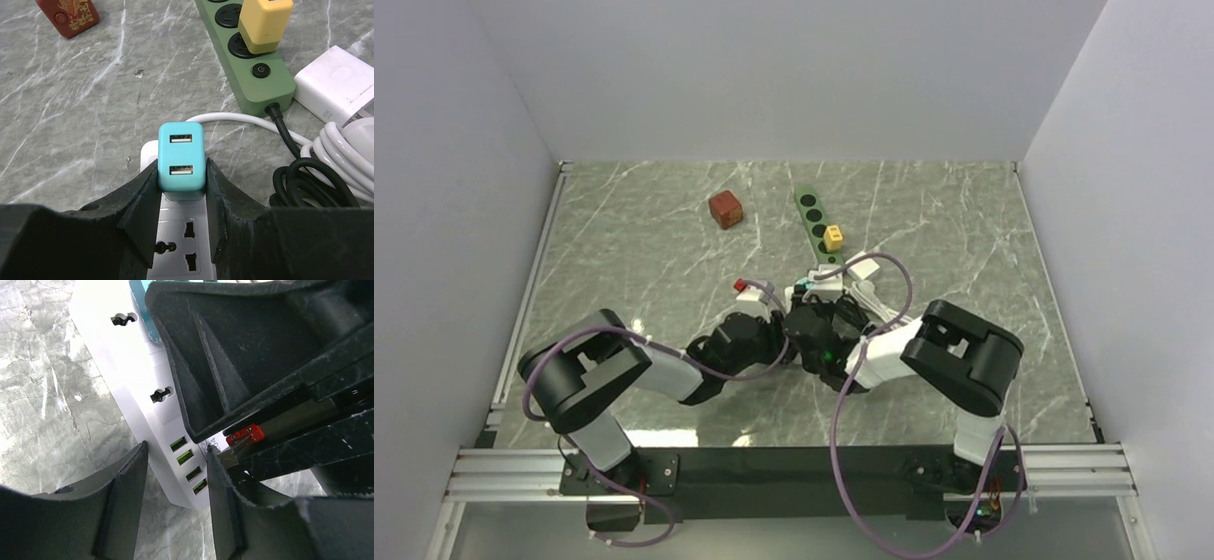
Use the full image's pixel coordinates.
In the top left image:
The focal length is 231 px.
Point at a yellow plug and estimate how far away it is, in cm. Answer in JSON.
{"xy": [265, 23], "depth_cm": 17.0}
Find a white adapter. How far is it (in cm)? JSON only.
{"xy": [345, 90], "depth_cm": 17.3}
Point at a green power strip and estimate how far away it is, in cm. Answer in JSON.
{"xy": [257, 70], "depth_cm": 19.2}
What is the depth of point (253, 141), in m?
0.20
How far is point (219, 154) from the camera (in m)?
0.20
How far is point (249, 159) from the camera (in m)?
0.19
